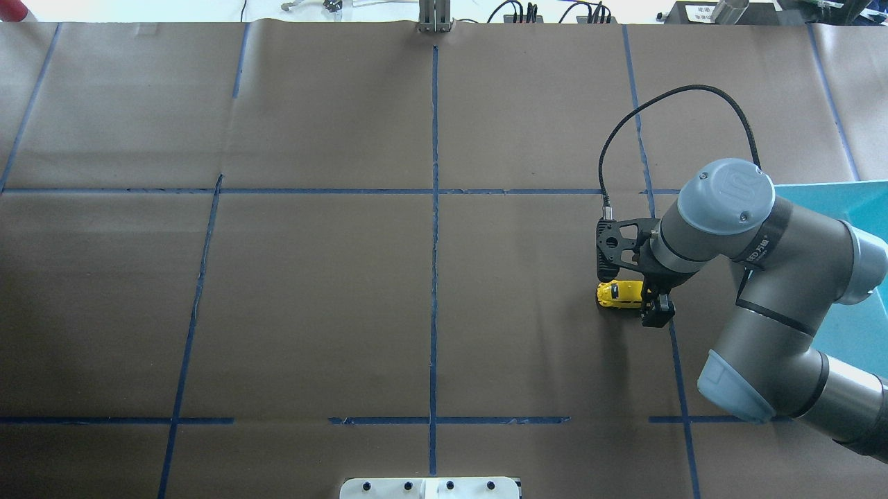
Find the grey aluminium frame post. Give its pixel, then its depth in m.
(434, 16), 0.991 m
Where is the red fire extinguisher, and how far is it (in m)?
(10, 10), 1.142 m
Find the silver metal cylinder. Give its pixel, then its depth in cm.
(725, 12), 107.6 cm
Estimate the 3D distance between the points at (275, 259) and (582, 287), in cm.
53.7
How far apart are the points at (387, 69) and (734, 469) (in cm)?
93.2
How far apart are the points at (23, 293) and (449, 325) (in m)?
0.722
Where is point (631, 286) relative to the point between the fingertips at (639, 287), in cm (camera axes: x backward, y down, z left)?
-1.1, 0.0, 0.8
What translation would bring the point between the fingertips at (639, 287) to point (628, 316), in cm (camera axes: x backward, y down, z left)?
-5.1, 5.3, -0.2
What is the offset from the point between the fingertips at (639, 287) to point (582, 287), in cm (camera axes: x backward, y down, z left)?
-6.6, 0.5, 7.2
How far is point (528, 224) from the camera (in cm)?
88.0
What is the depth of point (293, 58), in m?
1.002
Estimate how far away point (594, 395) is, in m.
0.771
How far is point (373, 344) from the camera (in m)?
0.797
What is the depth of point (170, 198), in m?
0.890
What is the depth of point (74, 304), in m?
0.819
